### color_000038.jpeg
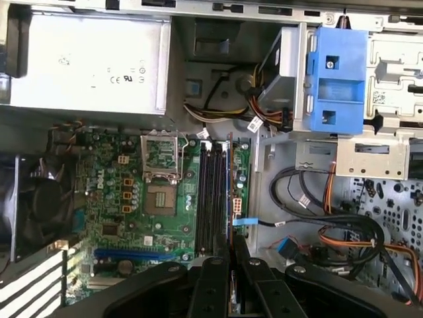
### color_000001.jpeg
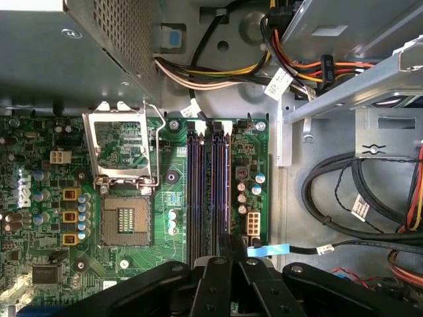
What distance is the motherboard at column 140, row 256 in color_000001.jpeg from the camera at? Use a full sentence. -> The depth of the motherboard at column 140, row 256 in color_000001.jpeg is 21.7 cm.
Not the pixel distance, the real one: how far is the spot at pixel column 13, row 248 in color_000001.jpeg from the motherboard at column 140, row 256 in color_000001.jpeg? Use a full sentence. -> From the spot at pixel column 13, row 248 in color_000001.jpeg to the motherboard at column 140, row 256 in color_000001.jpeg it is 10.6 cm.
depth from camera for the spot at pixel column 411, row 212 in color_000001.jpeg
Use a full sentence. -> The distance from the camera to the spot at pixel column 411, row 212 in color_000001.jpeg is 18.0 cm.
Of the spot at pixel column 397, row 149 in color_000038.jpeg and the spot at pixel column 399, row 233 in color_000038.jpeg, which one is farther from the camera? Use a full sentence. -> Of the two, the spot at pixel column 399, row 233 in color_000038.jpeg and the spot at pixel column 397, row 149 in color_000038.jpeg, the farther is the spot at pixel column 399, row 233 in color_000038.jpeg.
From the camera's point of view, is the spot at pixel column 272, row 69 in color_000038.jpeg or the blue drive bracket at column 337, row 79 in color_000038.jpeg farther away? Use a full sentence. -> From the camera's viewpoint, the farther of the blue drive bracket at column 337, row 79 in color_000038.jpeg and the spot at pixel column 272, row 69 in color_000038.jpeg is the spot at pixel column 272, row 69 in color_000038.jpeg.
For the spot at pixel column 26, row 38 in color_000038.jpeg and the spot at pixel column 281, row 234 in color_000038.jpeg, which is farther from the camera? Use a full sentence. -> For the spot at pixel column 26, row 38 in color_000038.jpeg versus the spot at pixel column 281, row 234 in color_000038.jpeg, the deeper object is the spot at pixel column 281, row 234 in color_000038.jpeg.
